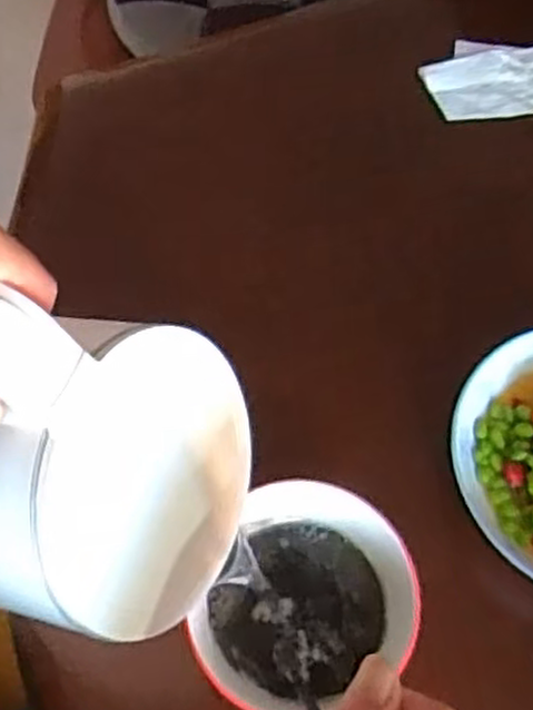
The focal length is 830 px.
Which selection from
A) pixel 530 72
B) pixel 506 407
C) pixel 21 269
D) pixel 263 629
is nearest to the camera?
pixel 21 269

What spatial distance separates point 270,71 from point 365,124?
0.315 feet

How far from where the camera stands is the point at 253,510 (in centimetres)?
46.9

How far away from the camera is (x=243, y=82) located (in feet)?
2.33

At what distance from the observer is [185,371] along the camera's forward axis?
1.153ft

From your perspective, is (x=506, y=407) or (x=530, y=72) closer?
(x=506, y=407)

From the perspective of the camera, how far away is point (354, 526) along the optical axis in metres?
0.46

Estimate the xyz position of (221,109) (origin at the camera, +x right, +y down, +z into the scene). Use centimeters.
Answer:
(-3.9, -21.3, 70.8)

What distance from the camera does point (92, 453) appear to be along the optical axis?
32.1 cm

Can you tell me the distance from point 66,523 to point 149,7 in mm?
1050

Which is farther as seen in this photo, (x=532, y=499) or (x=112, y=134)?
(x=112, y=134)

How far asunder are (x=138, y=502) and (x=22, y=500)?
4.9cm

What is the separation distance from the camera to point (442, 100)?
684 mm

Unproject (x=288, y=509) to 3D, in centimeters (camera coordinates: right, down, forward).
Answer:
(1.2, 8.6, 47.1)

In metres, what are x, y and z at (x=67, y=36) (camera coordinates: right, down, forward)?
(-0.310, -0.497, 1.261)

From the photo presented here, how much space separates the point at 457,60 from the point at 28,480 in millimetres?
553

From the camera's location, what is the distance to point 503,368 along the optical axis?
0.54 metres

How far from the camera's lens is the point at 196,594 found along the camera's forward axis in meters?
0.37

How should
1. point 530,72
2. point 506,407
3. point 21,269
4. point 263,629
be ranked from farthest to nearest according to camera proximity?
point 530,72 > point 506,407 > point 263,629 > point 21,269

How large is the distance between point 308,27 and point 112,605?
574mm

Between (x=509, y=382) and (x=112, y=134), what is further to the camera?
(x=112, y=134)

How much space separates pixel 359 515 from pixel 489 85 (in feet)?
1.35

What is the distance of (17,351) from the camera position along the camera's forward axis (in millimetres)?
291
